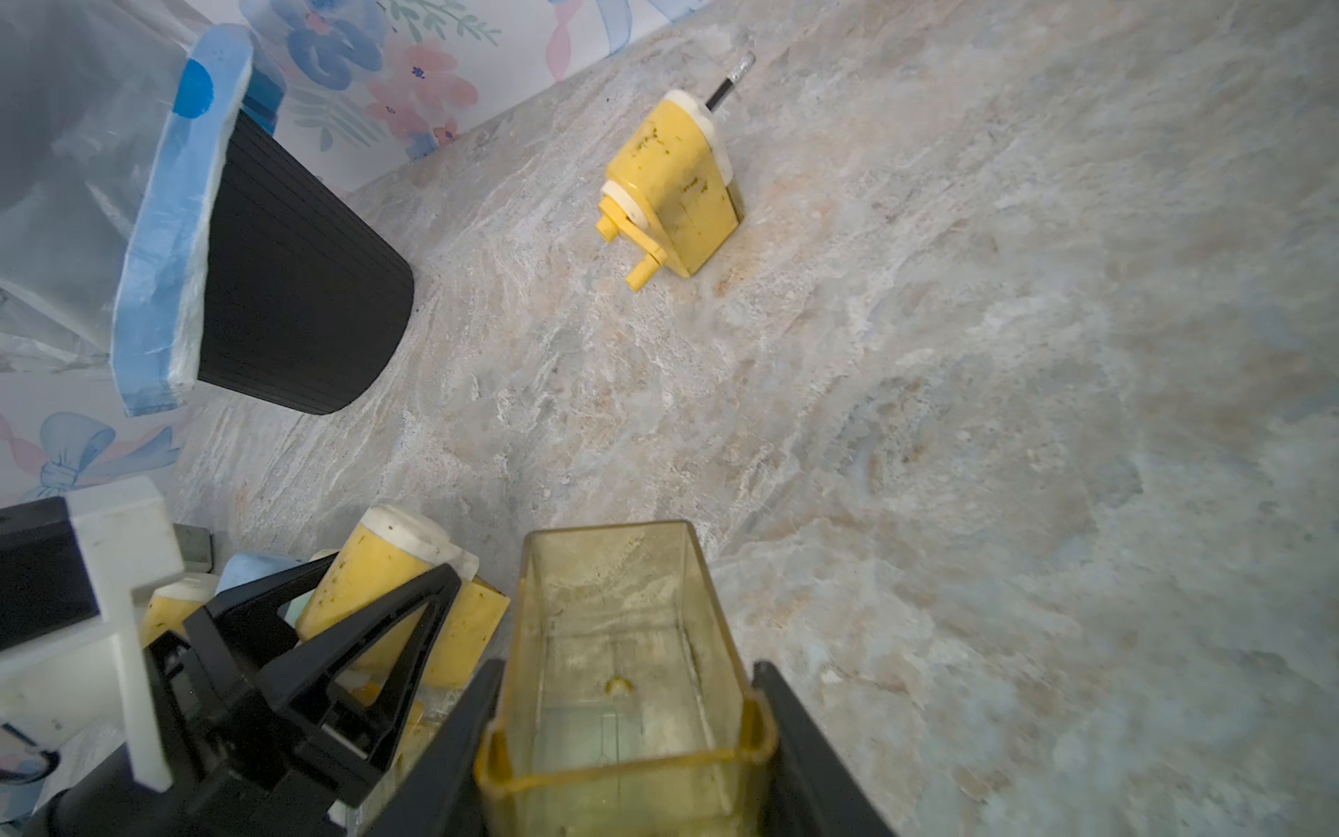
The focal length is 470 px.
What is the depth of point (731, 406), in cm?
28.3
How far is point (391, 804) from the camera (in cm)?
6.1
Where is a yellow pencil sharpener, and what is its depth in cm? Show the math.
Location: (671, 204)
Edges: (618, 152), (721, 244)
Apparent span = sqrt((721 - 618)^2 + (244 - 152)^2) = 138 px
Real span: about 8.8 cm
Depth = focal length * real span / apparent span = 470 * 8.8 / 138 = 30.0 cm
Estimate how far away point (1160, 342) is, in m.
0.204
